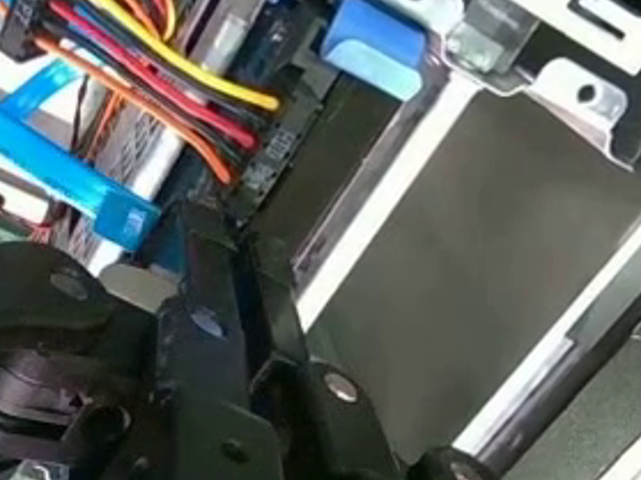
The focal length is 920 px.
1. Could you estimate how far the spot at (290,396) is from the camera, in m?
Somewhere near 0.125 meters.
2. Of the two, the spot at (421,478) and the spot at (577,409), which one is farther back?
The more distant is the spot at (577,409).
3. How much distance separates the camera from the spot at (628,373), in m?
Roughly 0.177 meters from the viewpoint.
